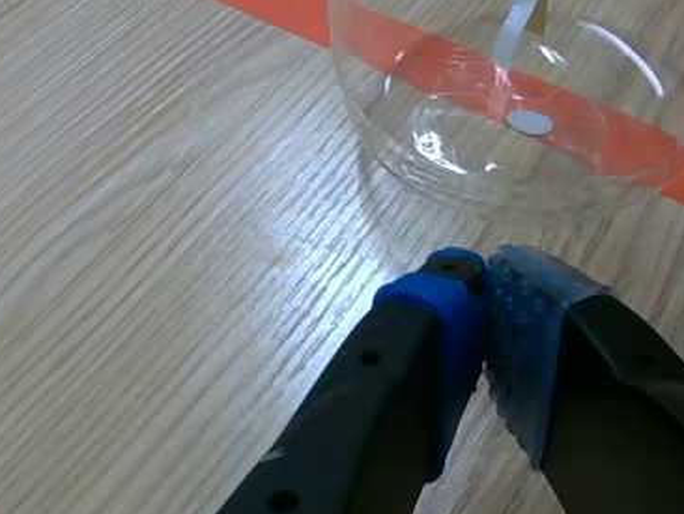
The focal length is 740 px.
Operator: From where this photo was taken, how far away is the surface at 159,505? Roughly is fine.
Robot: Roughly 15 cm.
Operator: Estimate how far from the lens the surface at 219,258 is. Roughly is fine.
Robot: Roughly 18 cm.
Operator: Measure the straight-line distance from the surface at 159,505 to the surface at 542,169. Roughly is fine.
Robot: Roughly 11 cm.
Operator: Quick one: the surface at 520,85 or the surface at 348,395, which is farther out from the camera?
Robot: The surface at 520,85.
